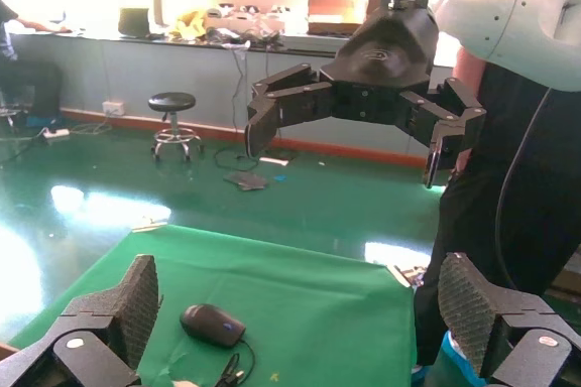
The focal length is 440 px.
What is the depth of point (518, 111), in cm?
72.9
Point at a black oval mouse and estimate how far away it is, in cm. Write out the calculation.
Pixel: (213, 325)
Edge pixels: (182, 313), (242, 337)
Apparent size = sqrt((242 - 182)**2 + (337 - 313)**2) = 65 px
True size ~ 10.0 cm
Distance = focal length * true size / apparent size = 440 * 10.0 / 65 = 67.7 cm
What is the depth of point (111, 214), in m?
2.615
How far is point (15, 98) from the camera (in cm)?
394.0
